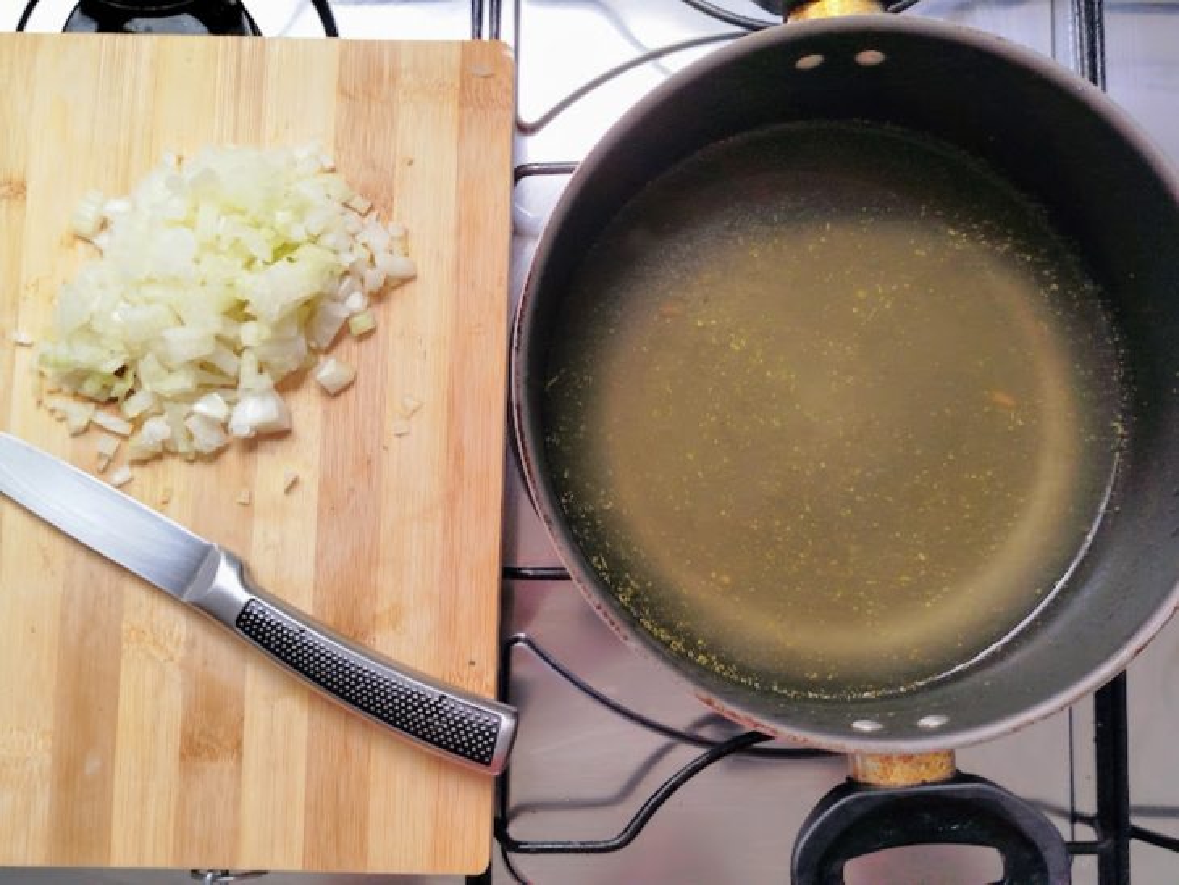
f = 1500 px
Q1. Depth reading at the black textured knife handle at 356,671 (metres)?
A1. 0.516

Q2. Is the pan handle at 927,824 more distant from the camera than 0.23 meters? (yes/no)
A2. Yes

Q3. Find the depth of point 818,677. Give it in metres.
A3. 0.541

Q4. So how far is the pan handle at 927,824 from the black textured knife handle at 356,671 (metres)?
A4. 0.197

